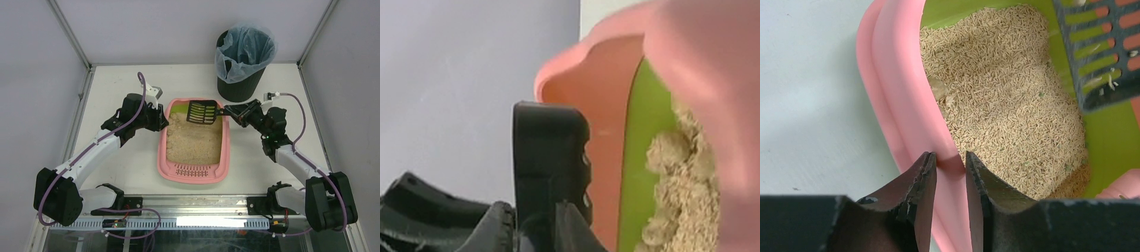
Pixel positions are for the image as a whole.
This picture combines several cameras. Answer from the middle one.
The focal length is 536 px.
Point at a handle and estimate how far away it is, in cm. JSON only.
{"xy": [551, 146], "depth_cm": 18.2}
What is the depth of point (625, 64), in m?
0.34
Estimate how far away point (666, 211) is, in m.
0.38
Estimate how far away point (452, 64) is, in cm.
85.3
